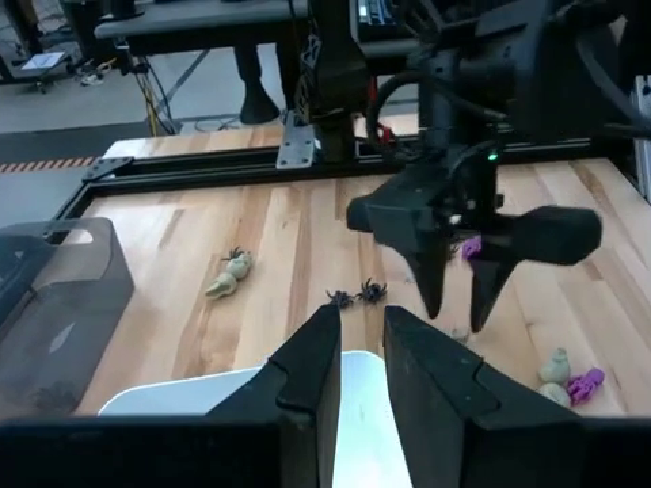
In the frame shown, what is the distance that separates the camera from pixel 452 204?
28.0 centimetres

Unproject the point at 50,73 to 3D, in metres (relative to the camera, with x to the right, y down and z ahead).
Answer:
(-2.408, -1.490, 3.805)

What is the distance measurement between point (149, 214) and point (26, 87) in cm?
435.4

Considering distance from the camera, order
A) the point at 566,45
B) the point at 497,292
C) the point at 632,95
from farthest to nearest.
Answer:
1. the point at 632,95
2. the point at 497,292
3. the point at 566,45

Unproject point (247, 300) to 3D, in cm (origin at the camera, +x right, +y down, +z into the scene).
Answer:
(-8.1, 5.8, 45.4)

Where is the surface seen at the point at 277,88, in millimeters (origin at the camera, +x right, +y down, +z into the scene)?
(-315, -1008, 2857)

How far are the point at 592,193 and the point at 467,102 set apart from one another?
0.34 meters

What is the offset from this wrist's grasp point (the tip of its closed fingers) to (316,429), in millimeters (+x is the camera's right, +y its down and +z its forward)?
(-10, 4, -54)

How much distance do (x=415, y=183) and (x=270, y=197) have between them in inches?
13.15

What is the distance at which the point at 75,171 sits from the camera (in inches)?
102.47

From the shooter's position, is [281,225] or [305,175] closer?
[281,225]

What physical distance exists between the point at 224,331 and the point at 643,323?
1.241 feet

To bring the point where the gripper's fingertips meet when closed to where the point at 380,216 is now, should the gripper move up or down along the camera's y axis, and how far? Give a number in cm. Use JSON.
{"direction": "up", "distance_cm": 3.8}

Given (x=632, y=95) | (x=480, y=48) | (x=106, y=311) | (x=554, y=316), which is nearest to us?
(x=480, y=48)

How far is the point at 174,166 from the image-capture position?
676 millimetres

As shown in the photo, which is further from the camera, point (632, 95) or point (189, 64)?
point (189, 64)

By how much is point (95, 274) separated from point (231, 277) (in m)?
0.16

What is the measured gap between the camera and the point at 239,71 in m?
2.71

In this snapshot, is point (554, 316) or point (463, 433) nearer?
point (463, 433)

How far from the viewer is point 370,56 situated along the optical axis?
0.82 m

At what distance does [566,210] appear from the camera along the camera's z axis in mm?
276

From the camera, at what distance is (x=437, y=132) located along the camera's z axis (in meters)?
0.31

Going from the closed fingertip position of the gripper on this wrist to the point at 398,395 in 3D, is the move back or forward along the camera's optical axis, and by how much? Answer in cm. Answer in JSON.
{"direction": "back", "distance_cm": 1.9}

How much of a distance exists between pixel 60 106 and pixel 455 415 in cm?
415.9

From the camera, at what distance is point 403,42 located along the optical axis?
0.82 metres

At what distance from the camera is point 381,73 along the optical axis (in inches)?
33.48

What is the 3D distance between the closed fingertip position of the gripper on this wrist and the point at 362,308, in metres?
0.32
